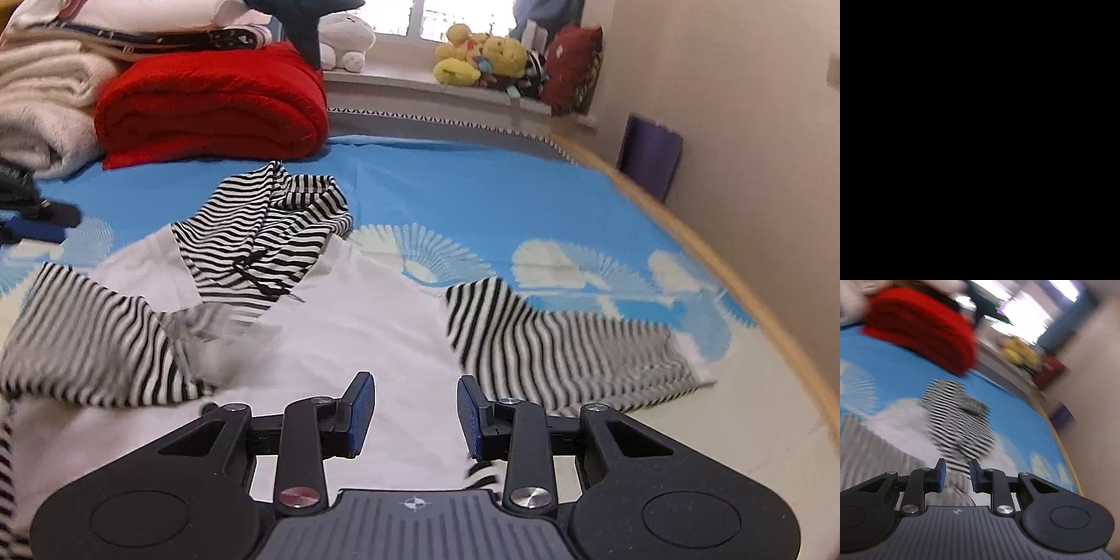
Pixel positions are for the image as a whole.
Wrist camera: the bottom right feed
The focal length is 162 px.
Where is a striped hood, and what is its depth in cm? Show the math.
Location: (959, 426)
Edges: (922, 396), (987, 455)
Span in the image = sqrt((987 - 922)^2 + (455 - 396)^2) = 88 px
Physical span: about 28.5 cm
Distance = focal length * physical span / span in the image = 162 * 28.5 / 88 = 52.5 cm
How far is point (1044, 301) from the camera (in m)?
1.429
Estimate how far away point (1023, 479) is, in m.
0.085
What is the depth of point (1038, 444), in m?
0.858
